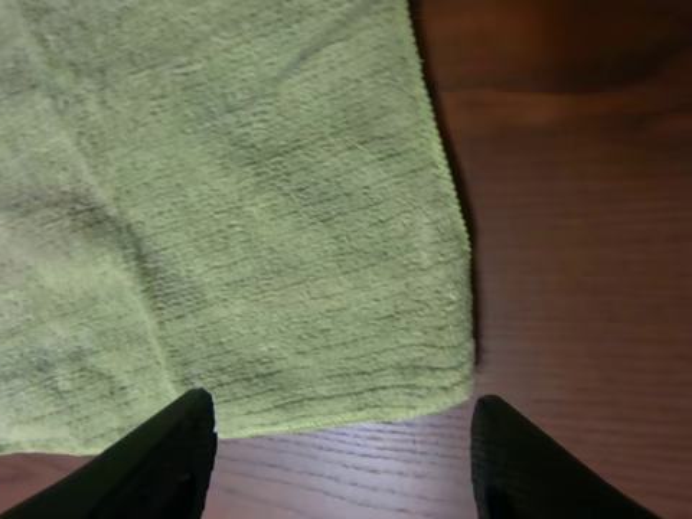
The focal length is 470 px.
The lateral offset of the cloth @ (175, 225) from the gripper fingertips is 75 millimeters to the left.
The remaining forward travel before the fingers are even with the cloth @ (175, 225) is 123 millimeters.
